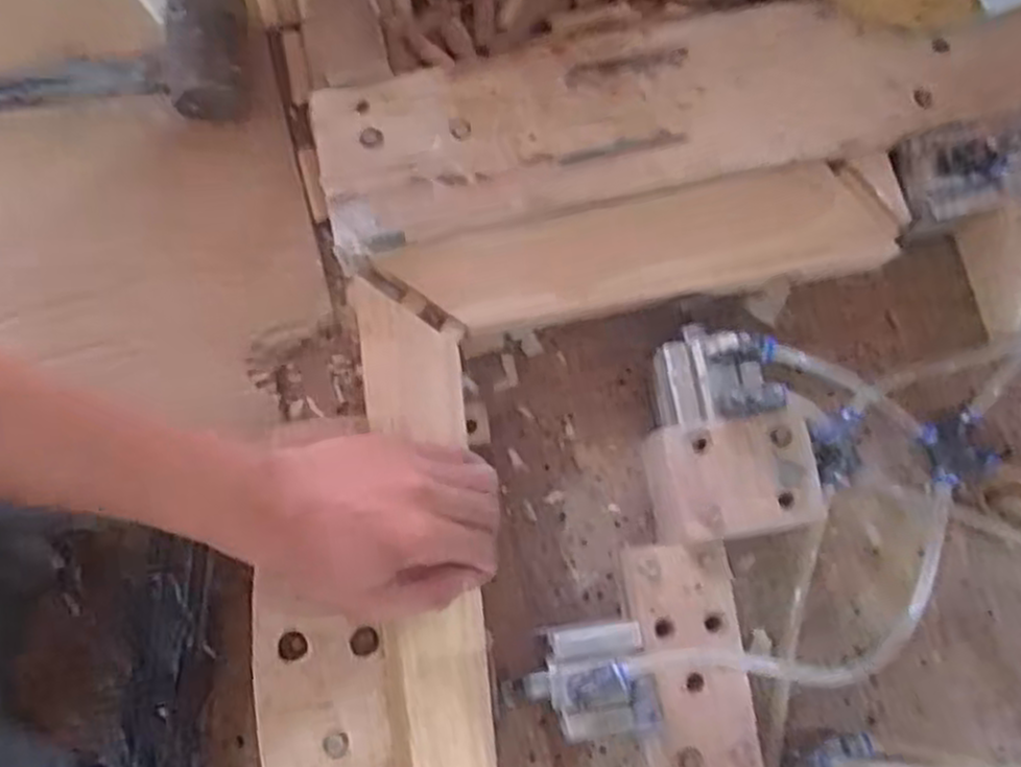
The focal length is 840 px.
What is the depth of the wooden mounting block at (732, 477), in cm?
44.2
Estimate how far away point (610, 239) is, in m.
0.47
